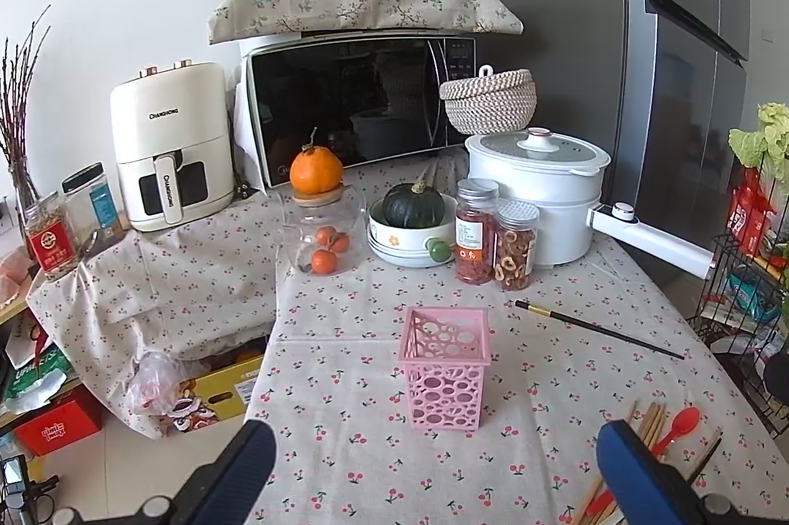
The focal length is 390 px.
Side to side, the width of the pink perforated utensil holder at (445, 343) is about 7 cm.
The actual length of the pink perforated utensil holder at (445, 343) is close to 12 cm.
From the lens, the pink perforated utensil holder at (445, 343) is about 38 cm away.
